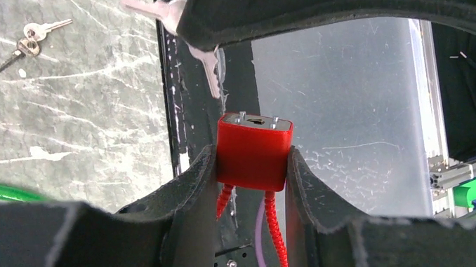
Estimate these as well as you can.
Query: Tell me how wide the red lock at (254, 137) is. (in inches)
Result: 1.2 in
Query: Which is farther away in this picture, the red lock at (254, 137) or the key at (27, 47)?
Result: The key
